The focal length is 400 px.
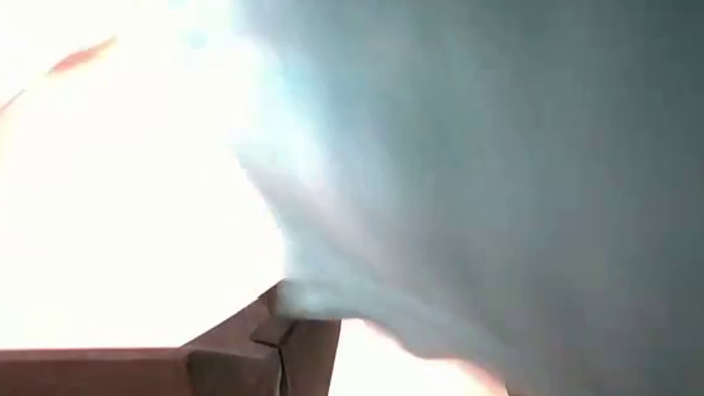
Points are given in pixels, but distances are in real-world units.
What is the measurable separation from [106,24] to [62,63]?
0.277 feet

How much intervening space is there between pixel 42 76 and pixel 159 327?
1.075ft

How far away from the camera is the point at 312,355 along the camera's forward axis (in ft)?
0.248

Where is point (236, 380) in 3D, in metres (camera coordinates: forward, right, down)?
(0.046, -0.013, 0.021)

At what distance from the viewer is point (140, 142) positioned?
0.336m

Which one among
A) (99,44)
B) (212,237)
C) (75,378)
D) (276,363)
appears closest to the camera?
(75,378)

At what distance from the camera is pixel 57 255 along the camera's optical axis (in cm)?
31.7

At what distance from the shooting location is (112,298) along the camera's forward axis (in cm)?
28.2

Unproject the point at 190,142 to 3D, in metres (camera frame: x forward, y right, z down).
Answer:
(0.316, -0.125, -0.043)

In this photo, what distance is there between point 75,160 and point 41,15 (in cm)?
13.5

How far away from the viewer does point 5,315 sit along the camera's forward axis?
30.8 cm

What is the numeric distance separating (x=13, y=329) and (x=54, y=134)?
0.176m

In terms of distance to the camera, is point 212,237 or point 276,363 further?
point 212,237

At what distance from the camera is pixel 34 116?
0.403m

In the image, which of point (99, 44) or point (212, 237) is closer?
point (212, 237)

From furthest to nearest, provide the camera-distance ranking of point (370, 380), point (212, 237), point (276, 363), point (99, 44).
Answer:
point (99, 44), point (212, 237), point (370, 380), point (276, 363)

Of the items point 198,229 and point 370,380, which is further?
point 198,229

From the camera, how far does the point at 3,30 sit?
1.236 ft

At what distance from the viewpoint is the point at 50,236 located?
12.92 inches

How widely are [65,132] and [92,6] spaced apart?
114 mm

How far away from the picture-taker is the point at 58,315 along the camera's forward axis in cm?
29.1

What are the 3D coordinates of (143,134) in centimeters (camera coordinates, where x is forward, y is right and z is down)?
(33.9, -17.2, -5.2)

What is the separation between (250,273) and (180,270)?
5.5cm
